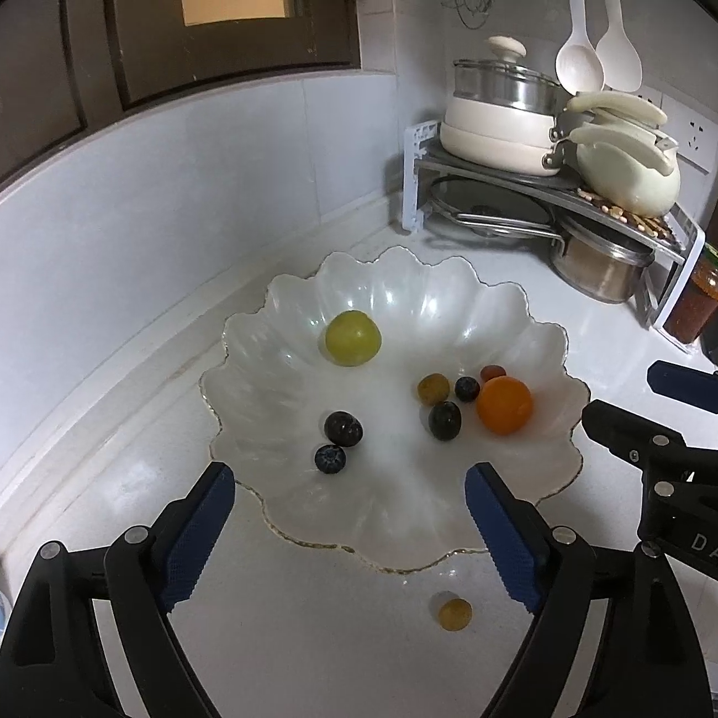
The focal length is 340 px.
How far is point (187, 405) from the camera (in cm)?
30.1
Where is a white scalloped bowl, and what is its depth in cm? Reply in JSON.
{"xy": [395, 507], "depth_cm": 22.3}
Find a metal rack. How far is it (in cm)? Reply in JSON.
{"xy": [422, 153], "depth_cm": 37.6}
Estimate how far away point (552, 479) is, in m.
0.177
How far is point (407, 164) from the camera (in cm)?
37.2
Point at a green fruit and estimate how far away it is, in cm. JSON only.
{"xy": [352, 335], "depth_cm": 27.3}
